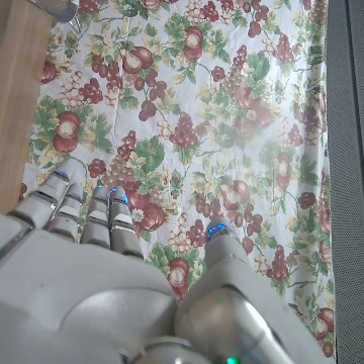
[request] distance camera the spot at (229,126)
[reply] 26.0 in
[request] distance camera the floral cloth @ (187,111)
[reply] 24.2 in
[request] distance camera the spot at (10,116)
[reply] 12.5 in
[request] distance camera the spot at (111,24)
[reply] 22.3 in
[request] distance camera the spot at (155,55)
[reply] 23.7 in
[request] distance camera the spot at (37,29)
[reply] 15.5 in
